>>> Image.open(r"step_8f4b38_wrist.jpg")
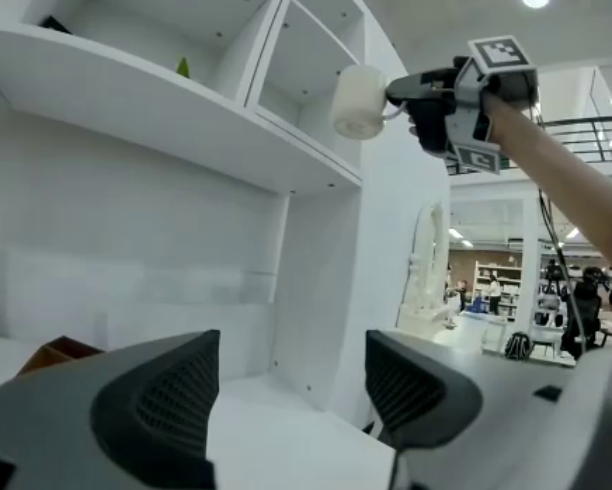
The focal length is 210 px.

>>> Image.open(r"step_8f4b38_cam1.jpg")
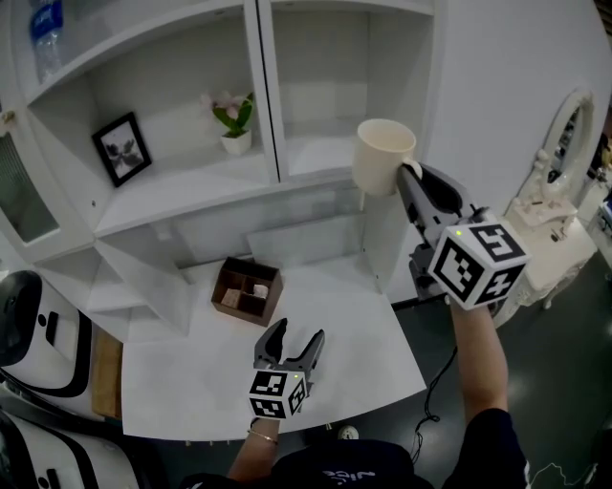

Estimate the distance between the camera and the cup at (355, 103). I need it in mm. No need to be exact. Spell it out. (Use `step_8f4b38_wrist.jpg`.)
two hundred sixty millimetres
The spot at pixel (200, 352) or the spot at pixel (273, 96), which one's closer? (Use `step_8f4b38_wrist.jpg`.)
the spot at pixel (200, 352)
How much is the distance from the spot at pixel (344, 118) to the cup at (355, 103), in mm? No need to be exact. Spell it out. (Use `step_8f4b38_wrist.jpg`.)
twenty-seven millimetres
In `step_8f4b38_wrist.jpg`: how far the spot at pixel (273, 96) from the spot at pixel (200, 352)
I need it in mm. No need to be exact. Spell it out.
six hundred sixty-six millimetres
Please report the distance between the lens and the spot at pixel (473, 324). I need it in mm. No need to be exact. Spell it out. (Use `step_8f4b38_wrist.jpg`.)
one thousand three hundred sixty-two millimetres
